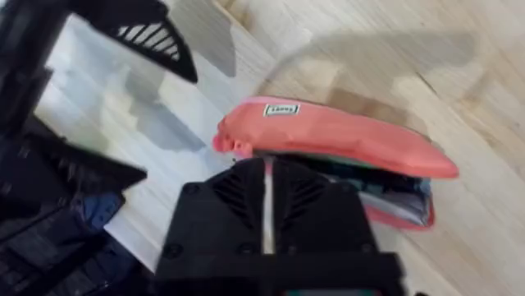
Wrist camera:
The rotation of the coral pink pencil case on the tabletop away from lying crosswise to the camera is 15°.
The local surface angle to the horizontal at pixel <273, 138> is 65°.
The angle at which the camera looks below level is 68°.
